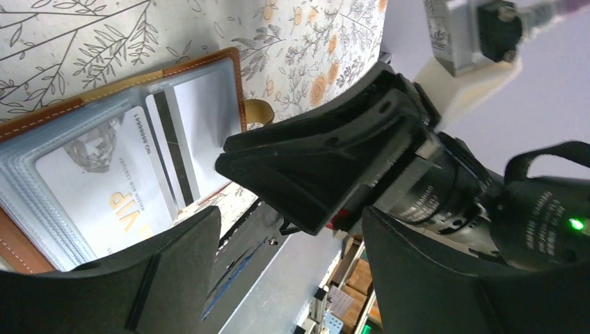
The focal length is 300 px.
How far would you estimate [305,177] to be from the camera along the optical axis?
7.18 inches

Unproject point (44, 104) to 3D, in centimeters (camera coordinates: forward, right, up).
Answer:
(12.7, -10.8, 2.8)

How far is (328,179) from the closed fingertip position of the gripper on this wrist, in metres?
0.04

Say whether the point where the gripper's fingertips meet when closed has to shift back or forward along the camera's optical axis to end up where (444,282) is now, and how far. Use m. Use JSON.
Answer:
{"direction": "back", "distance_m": 0.082}

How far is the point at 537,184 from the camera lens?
15.7cm

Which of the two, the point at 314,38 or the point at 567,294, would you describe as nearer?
the point at 567,294

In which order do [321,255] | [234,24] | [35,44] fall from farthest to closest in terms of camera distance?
1. [321,255]
2. [234,24]
3. [35,44]

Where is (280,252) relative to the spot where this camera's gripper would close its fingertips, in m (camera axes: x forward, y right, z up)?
(0.290, -0.021, -0.103)

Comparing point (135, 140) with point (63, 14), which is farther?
point (135, 140)

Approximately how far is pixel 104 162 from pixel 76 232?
0.04m

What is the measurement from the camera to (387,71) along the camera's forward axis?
18.0 centimetres

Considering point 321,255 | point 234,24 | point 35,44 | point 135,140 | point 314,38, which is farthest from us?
point 321,255

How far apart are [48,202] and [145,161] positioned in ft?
0.16

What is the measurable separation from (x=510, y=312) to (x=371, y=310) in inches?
156.49

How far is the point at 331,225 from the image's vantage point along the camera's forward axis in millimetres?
198

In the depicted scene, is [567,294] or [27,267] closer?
[567,294]

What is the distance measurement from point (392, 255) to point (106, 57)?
0.507ft

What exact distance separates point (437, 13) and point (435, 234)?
137 mm

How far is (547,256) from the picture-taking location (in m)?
0.14

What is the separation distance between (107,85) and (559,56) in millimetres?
616

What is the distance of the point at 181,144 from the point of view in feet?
0.62

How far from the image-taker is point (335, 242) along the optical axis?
0.77m

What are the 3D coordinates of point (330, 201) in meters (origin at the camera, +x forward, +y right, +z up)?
(0.182, 0.020, -0.019)

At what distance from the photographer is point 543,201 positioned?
14.6 centimetres

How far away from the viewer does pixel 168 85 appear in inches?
6.59

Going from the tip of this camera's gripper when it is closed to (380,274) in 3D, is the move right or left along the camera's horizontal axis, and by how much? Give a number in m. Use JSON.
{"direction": "right", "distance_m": 0.035}

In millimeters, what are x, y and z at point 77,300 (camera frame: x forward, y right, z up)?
(51, -38, -22)
